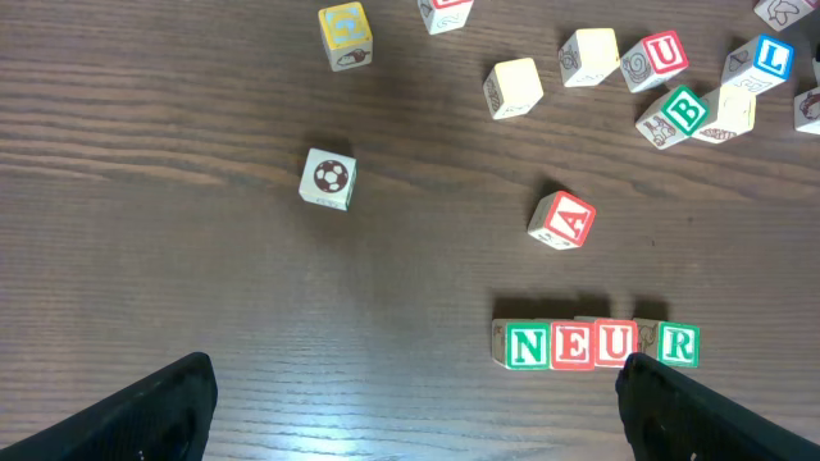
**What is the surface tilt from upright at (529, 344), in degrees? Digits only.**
89

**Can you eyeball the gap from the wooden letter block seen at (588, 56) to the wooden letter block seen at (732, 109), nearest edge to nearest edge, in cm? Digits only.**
7.3

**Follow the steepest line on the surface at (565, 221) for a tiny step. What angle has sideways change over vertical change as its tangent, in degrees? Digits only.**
88

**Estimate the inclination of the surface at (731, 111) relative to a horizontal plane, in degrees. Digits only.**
3

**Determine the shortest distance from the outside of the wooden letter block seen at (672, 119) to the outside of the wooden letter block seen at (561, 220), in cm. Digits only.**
8.9

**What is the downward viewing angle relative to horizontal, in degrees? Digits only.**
80

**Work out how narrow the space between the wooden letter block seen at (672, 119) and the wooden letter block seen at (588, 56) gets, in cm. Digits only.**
3.8

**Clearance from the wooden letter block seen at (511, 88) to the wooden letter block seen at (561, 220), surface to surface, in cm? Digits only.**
6.3

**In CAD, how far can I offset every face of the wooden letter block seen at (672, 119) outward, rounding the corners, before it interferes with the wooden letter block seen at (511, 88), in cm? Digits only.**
8.8

